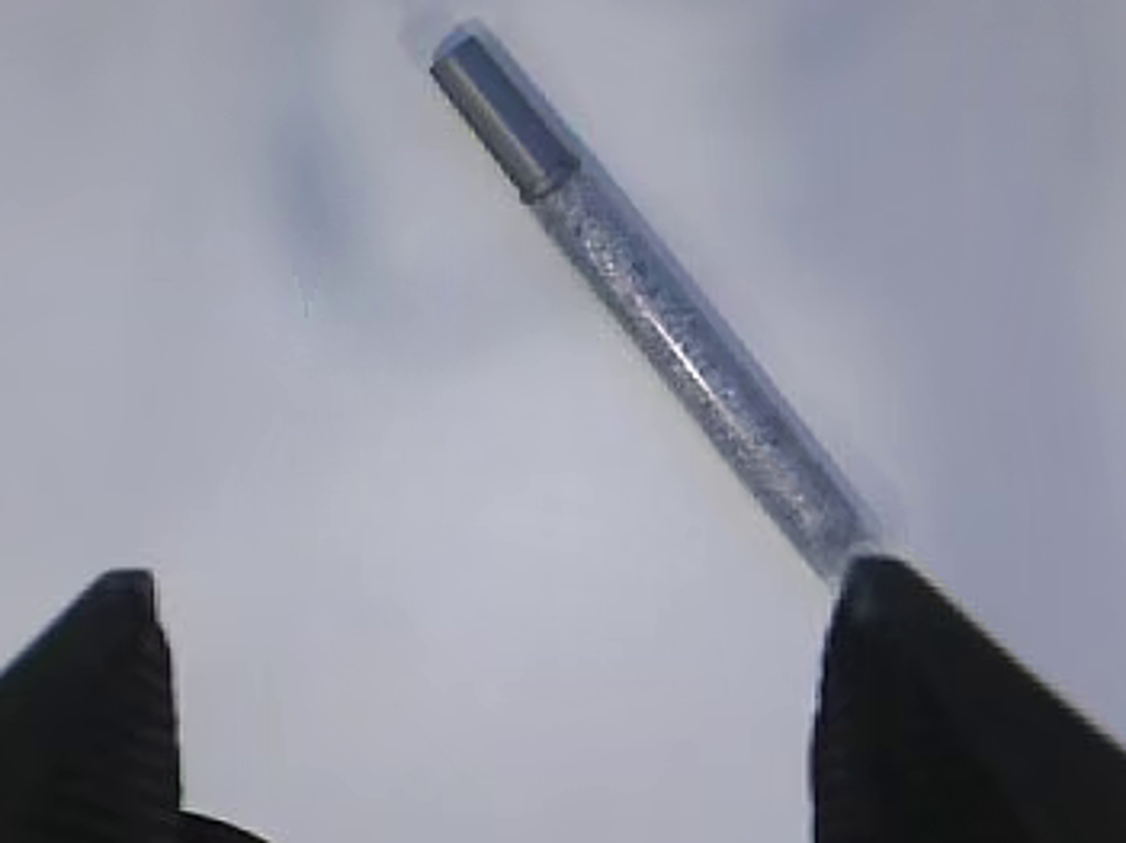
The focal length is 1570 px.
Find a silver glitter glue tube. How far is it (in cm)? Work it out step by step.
Location: (591, 219)
Edge pixels: (619, 325), (685, 274)
Apparent span = √((685 - 619)² + (325 - 274)²) = 83 px
Physical span ≈ 1.7 cm
Distance = focal length × physical span / apparent span = 1570 × 1.7 / 83 = 32.2 cm
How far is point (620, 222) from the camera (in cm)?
30.2
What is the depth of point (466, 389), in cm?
31.7
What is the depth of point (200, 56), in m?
0.310
